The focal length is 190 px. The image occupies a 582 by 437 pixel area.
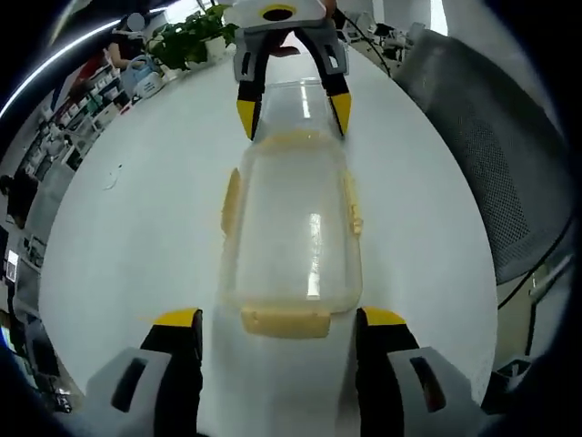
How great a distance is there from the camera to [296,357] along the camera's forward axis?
0.385 ft

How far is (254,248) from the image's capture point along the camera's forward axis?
16.2 centimetres

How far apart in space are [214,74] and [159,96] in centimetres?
24.9

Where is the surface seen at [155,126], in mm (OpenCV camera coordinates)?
(-304, -220, 332)

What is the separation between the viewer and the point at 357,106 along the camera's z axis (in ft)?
0.790

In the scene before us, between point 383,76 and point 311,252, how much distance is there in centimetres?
42.3

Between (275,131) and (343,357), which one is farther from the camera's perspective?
(275,131)

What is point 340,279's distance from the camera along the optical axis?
0.458ft

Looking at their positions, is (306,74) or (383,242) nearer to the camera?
(383,242)

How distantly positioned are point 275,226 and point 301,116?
0.169 meters

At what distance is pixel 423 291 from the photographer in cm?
12.2

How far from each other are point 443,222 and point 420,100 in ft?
1.003

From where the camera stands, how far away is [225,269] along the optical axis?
15.6cm

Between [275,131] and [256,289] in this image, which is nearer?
[256,289]

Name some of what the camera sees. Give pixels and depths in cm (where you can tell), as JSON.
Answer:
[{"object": "grey mesh chair", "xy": [481, 137]}, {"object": "white table", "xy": [137, 237], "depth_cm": 19.1}, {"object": "clear plastic food container", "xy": [291, 228]}, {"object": "potted plant", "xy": [186, 36]}]

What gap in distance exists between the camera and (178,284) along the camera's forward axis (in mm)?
156

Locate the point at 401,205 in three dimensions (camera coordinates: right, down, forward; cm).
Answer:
(10.9, -1.5, 15.9)

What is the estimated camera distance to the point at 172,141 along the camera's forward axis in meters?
0.272
